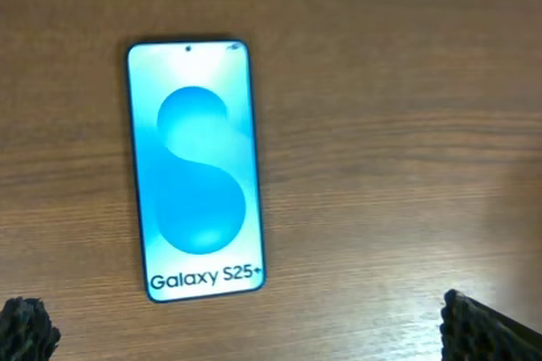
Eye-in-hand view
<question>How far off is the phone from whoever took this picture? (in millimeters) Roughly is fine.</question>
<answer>Roughly 250 mm from the viewpoint.</answer>
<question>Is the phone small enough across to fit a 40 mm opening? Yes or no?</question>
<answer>No</answer>
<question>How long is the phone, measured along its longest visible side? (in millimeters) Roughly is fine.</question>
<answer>About 155 mm.</answer>
